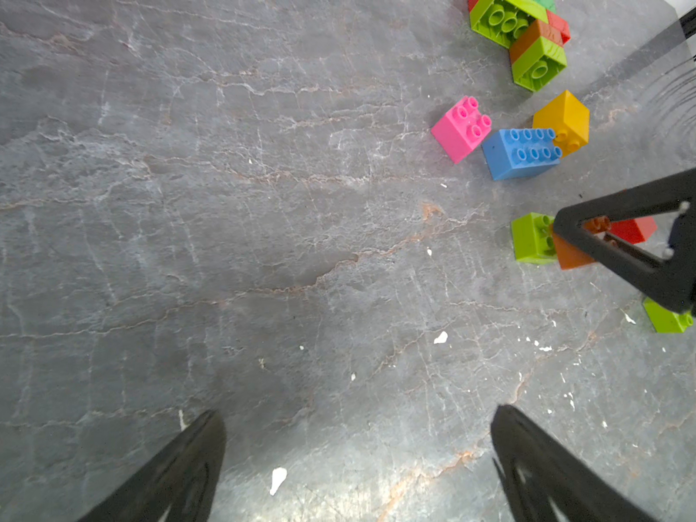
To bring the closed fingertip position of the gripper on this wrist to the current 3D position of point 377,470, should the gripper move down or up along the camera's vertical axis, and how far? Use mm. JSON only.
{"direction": "down", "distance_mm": 54}

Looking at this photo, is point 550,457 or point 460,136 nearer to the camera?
point 550,457

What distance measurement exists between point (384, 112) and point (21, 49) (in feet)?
0.628

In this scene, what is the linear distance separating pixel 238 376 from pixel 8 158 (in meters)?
0.131

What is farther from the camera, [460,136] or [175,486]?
[460,136]

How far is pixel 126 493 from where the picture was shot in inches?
2.56

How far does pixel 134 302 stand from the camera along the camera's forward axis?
5.25 inches

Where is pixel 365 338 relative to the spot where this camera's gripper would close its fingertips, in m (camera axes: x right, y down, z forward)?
(0.008, -0.009, 0.074)

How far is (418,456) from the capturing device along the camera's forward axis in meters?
0.165

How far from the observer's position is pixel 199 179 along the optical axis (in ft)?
0.509

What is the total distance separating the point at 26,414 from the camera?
4.47 inches

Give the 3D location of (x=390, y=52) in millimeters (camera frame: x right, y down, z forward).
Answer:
(34, -152, 228)

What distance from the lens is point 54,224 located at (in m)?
0.129

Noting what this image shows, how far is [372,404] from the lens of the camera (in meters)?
0.163

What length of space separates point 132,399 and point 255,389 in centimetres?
4.9

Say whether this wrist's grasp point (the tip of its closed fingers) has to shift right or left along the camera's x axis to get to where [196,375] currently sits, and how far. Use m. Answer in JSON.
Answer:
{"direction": "left", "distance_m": 0.072}

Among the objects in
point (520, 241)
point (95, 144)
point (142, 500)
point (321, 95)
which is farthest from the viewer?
point (520, 241)

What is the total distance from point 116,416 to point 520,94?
1.226ft

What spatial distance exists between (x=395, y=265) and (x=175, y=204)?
12.6 cm

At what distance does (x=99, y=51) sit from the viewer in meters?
0.151

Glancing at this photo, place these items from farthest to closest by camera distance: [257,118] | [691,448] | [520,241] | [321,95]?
[691,448] > [520,241] > [321,95] > [257,118]

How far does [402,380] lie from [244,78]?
192mm

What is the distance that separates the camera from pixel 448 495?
0.167m

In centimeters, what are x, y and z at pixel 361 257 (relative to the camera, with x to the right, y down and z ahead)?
(0.8, -0.2, 18.0)

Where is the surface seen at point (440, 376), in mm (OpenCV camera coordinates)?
(58, 68, 182)

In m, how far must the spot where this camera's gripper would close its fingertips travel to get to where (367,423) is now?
0.072
